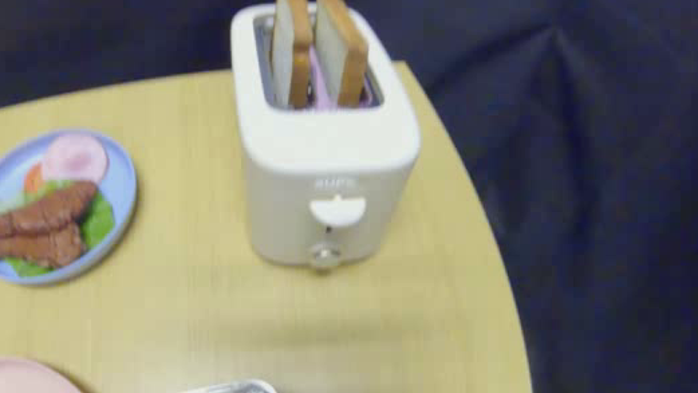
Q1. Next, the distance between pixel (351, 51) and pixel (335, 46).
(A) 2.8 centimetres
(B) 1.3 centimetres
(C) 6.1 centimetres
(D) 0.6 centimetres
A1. (A)

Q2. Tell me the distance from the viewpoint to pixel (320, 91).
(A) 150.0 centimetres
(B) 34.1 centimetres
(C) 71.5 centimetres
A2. (B)

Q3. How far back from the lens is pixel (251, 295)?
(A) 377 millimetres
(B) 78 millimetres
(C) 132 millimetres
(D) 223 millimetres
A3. (A)

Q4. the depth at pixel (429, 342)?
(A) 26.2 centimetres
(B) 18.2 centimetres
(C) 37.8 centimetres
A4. (C)

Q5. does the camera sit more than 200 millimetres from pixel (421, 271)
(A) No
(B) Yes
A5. (B)

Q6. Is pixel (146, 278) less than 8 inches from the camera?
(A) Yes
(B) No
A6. (B)

